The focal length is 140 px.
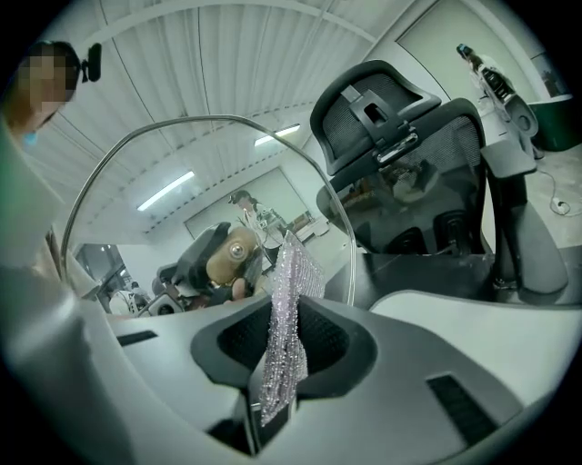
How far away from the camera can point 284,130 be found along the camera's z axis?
2.559m

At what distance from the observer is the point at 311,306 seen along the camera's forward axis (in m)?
0.081

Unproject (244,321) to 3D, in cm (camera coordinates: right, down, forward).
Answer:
(-2.5, 5.1, 6.4)

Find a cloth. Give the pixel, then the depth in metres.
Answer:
[290, 318], 0.090 metres

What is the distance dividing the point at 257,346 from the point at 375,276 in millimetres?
325

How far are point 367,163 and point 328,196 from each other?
13.5 cm

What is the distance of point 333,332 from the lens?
0.202 ft

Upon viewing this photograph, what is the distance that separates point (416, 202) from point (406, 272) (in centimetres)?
19.3

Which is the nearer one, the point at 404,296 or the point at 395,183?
the point at 404,296

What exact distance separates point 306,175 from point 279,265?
190.60 inches

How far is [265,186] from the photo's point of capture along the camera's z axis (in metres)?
4.325

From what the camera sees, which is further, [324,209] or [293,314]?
[324,209]

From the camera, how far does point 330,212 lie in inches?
15.95

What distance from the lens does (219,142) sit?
2035mm

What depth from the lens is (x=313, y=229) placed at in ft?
12.837

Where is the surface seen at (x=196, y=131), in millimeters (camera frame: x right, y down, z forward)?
(-1470, -1551, 1647)

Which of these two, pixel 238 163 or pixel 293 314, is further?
pixel 238 163

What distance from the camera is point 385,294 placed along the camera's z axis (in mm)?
231
